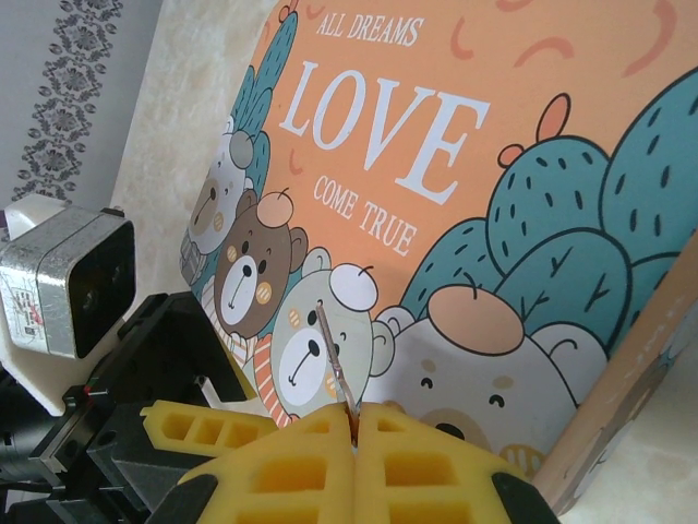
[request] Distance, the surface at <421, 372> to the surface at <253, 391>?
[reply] around 6.0 in
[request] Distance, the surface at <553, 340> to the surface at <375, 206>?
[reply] around 2.2 in
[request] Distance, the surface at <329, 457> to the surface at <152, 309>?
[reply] around 6.8 in
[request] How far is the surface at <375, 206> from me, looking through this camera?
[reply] around 4.4 in
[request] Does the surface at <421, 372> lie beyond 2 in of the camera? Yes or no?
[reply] yes
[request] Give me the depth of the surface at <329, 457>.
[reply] around 2.7 in
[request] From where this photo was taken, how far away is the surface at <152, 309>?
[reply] around 8.4 in
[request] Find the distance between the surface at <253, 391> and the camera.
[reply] around 8.8 in
